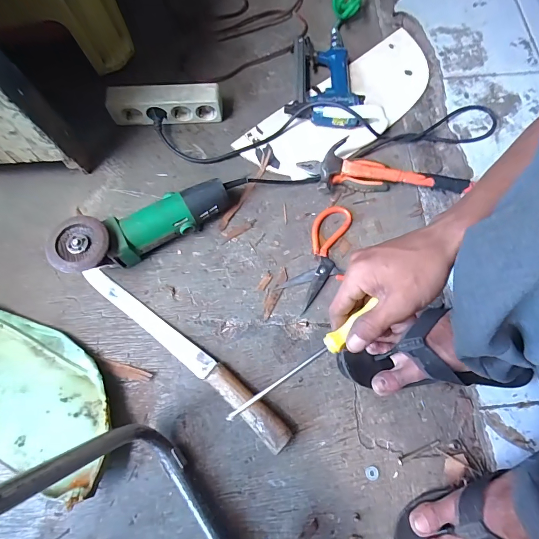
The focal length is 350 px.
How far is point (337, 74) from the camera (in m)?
0.635
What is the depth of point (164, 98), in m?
0.606
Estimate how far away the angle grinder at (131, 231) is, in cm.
53.8
